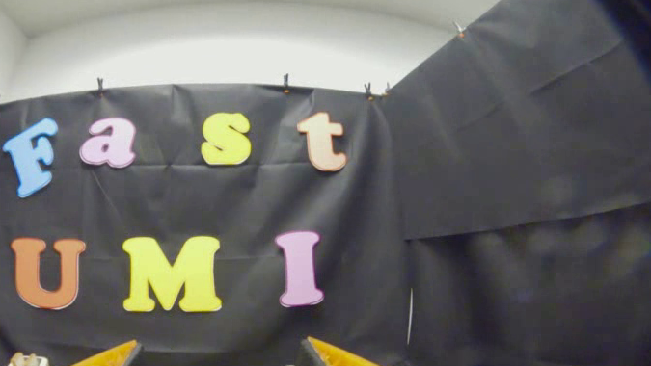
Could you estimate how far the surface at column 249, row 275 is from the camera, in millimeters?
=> Around 1037 mm.
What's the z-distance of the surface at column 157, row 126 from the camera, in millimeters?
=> Around 1113 mm.
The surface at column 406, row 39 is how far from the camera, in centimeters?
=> Around 260.8 cm.
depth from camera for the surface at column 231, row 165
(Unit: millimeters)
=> Around 1173 mm.
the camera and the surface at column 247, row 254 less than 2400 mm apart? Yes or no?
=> Yes.
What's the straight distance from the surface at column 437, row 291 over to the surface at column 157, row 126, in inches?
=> Around 52.0 in.
